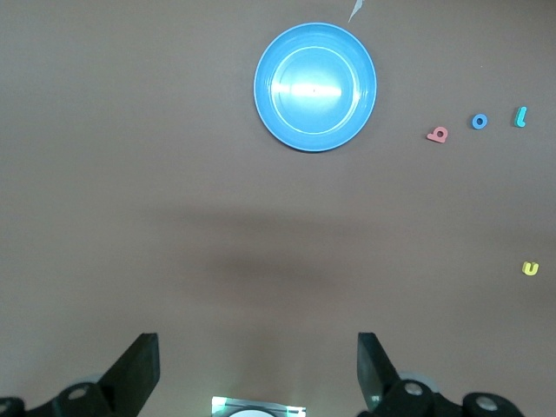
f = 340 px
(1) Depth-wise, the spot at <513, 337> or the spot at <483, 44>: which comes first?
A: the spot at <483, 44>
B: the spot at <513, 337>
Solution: A
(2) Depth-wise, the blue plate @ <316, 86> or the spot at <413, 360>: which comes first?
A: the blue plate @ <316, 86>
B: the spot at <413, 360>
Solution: A
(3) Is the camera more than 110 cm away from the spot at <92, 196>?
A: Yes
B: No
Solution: B
